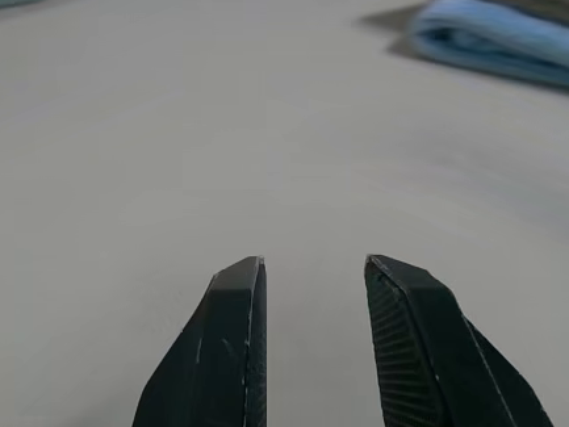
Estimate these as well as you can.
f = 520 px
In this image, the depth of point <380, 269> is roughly 9cm.
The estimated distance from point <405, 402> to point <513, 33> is 34cm.
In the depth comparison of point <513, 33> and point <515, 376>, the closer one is point <515, 376>.
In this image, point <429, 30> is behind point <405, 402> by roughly 31cm.
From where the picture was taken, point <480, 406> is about 6cm away.
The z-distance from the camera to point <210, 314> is 7cm.
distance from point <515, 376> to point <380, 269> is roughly 3cm
